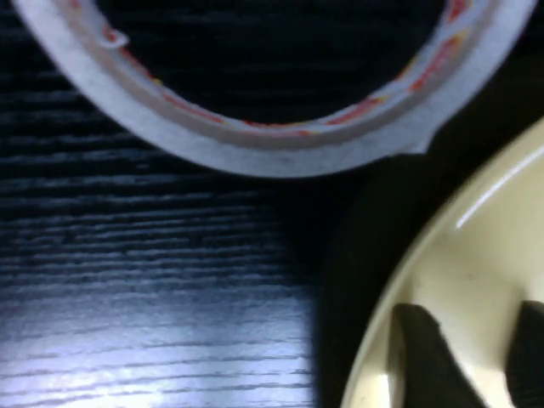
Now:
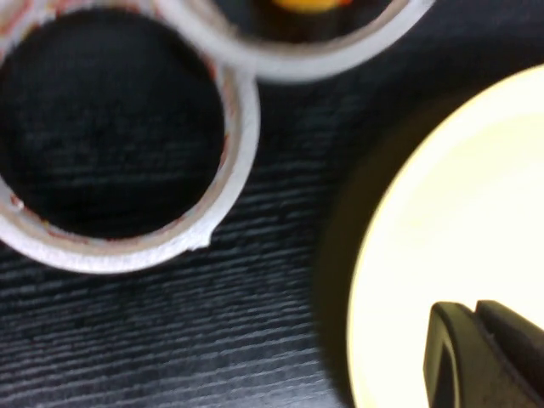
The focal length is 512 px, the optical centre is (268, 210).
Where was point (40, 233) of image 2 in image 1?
[149, 93]
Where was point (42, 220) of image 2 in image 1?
[152, 77]
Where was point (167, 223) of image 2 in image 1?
[345, 107]
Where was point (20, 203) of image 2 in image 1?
[121, 40]
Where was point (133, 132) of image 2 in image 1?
out of view
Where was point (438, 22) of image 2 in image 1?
out of view
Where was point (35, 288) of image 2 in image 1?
[133, 184]
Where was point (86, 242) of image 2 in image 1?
[220, 122]
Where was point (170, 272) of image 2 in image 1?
[338, 187]
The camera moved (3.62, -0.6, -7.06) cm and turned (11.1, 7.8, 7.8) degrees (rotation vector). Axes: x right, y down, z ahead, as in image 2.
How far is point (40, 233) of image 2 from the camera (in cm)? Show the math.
In image 1: (149, 93)
Lens distortion: small
Without the rotation = (149, 93) rotated by (-11.1, -7.8, -7.8) degrees = (68, 213)
Parallax in x = 68 − 40 = 28 px
Pixels from centre = 68 − 268 = -200 px
Depth = (focal length × move right − pixels from centre × move ahead) ÷ parallax = (512 × 3.62 − (-200) × (-7.06)) ÷ 28 = (1853.44 − 1412) ÷ 28 = 441.44 ÷ 28 = 15.8 cm
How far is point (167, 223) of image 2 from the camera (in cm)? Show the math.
In image 1: (345, 107)
Lens distortion: small
Without the rotation = (345, 107) rotated by (-11.1, -7.8, -7.8) degrees = (266, 203)
Parallax in x = 266 − 167 = 99 px
Pixels from centre = 266 − 268 = -2 px
Depth = (focal length × move right − pixels from centre × move ahead) ÷ parallax = (512 × 3.62 − (-2) × (-7.06)) ÷ 99 = (1853.44 − 14.12) ÷ 99 = 1839.32 ÷ 99 = 18.6 cm
